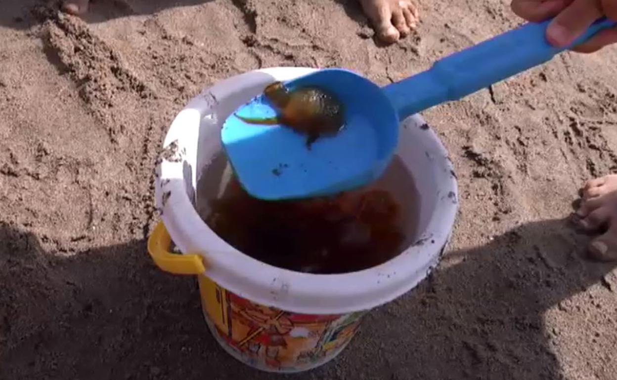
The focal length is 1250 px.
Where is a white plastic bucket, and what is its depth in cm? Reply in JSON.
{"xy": [271, 292], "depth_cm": 79.7}
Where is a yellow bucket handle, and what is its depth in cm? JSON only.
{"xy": [170, 258], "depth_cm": 80.2}
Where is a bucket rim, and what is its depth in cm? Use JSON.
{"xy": [273, 276], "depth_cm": 79.6}
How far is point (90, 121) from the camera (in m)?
1.08
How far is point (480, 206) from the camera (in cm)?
108.9
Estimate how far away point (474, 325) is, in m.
1.01
